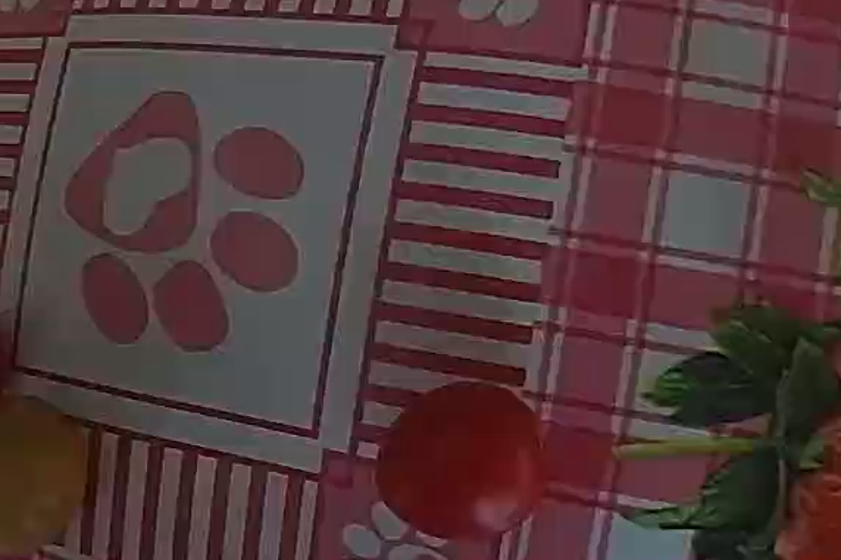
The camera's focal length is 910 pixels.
[request] Quick one: is the red tomato under 5.7 centimeters wide?
[reply] Yes
